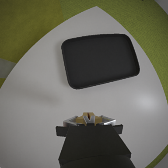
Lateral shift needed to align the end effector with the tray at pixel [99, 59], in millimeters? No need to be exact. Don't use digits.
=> right by thirty-four millimetres
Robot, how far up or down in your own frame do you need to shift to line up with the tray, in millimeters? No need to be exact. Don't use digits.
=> up by one hundred thirty-four millimetres
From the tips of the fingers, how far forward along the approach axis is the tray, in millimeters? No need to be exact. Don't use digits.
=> fifty-nine millimetres
